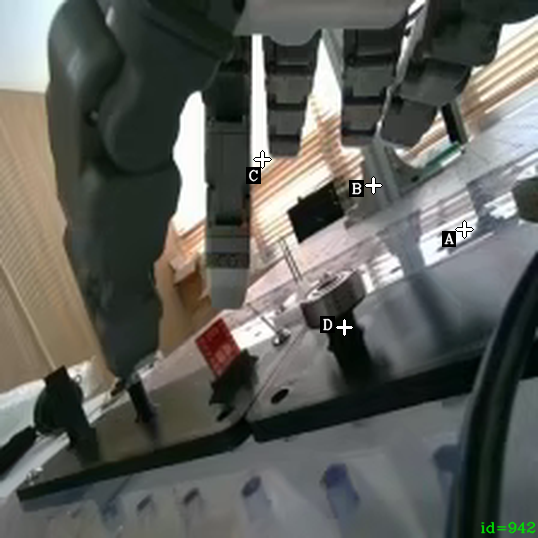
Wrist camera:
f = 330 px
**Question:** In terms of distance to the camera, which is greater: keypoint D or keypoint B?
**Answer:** keypoint B

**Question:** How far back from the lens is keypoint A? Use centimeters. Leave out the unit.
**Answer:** 17.7

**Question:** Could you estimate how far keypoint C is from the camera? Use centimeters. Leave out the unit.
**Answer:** 290.6

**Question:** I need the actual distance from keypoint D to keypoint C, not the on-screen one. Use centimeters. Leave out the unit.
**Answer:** 288.7

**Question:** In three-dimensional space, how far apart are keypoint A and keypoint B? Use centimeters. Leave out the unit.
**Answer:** 31.5

